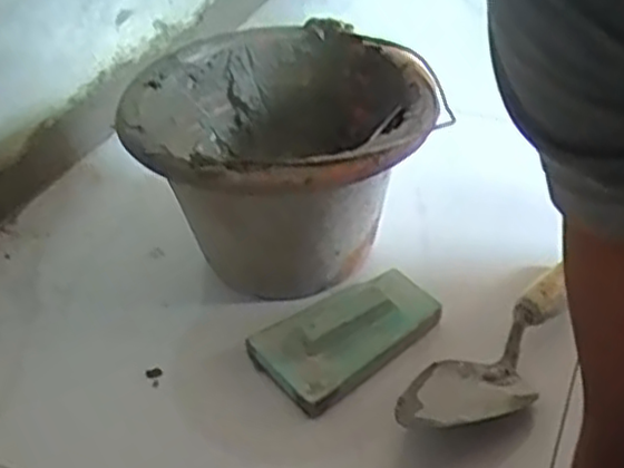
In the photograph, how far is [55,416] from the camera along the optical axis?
611 millimetres

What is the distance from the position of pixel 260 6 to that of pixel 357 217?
80.0 cm

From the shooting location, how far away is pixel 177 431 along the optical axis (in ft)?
2.111

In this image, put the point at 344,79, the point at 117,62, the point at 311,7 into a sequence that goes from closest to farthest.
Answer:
the point at 344,79, the point at 117,62, the point at 311,7

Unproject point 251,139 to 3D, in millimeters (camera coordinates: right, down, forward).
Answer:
(-60, -93, 794)

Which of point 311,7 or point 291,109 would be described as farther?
point 311,7

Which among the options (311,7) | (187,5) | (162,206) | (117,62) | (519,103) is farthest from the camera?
(311,7)

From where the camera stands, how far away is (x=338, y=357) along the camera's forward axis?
2.029 ft

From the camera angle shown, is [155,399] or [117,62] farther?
[117,62]

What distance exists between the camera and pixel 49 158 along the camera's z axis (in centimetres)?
86.4

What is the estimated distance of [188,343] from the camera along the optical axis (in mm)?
641

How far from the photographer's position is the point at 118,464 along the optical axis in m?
0.621

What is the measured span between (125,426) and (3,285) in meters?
0.199

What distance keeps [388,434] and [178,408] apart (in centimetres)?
17.9

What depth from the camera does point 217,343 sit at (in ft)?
2.111

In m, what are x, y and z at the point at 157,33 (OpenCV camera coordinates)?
(-0.209, -0.271, 1.102)

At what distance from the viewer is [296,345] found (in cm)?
61.1

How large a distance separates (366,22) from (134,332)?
2.935 ft

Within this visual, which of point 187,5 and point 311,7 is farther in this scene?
point 311,7

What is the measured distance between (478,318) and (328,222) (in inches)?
7.50

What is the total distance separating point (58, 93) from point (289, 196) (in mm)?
544

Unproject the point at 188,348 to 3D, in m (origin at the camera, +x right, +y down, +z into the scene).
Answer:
(-0.098, 0.091, 0.638)

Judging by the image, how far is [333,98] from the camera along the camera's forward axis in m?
0.772
